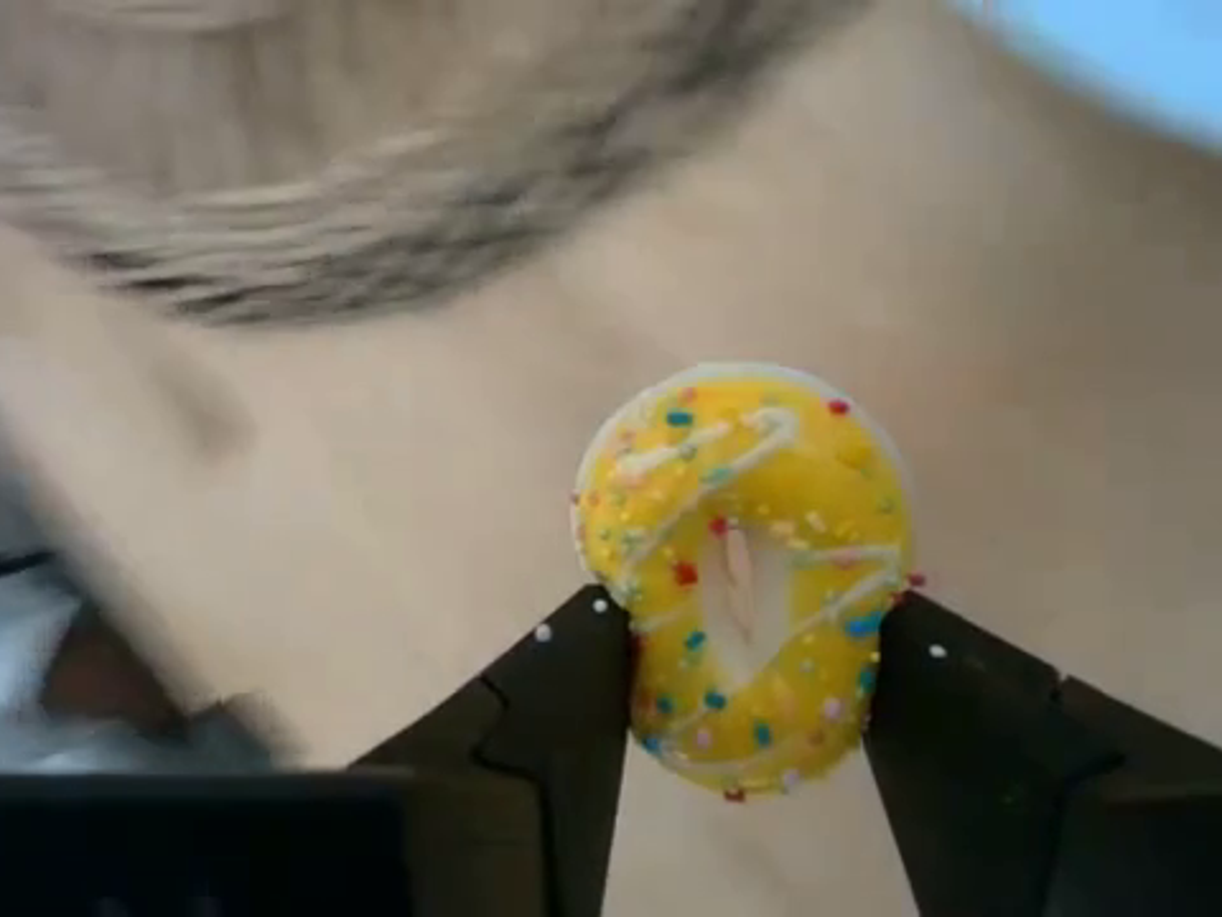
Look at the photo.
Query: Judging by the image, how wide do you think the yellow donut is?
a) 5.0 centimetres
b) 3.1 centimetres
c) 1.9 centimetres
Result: b
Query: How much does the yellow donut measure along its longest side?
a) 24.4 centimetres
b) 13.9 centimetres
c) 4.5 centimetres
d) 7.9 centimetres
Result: c
